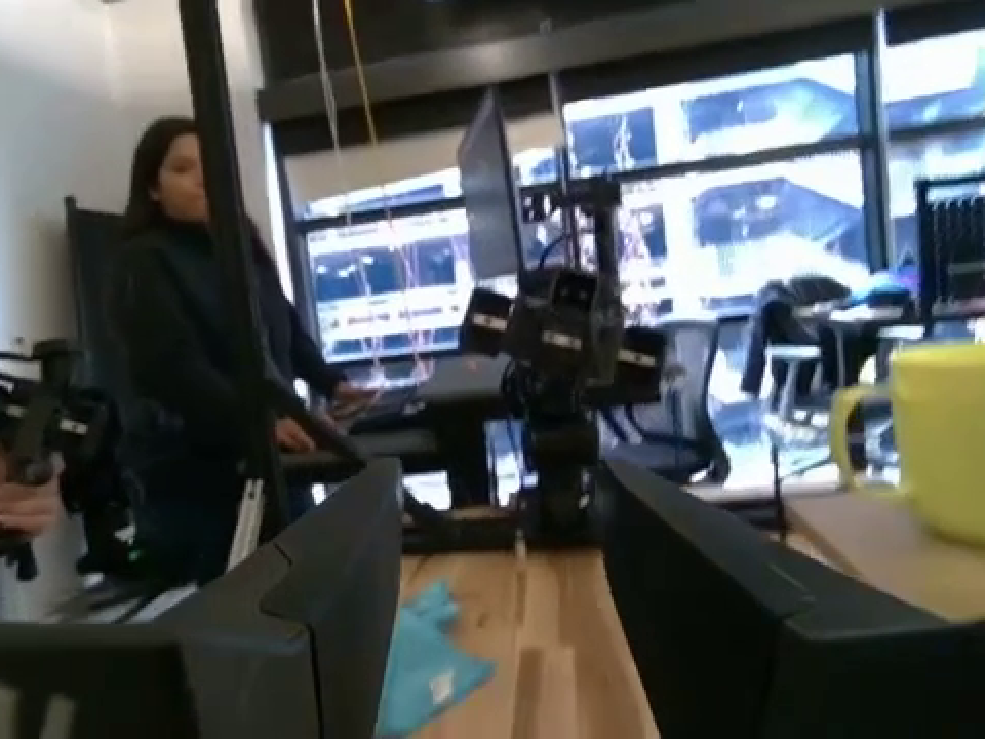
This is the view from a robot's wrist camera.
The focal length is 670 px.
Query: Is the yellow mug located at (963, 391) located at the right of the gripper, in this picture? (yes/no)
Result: yes
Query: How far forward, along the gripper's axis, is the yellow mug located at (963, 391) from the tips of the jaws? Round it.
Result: 0.19 metres
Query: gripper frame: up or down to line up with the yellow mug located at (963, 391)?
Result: down
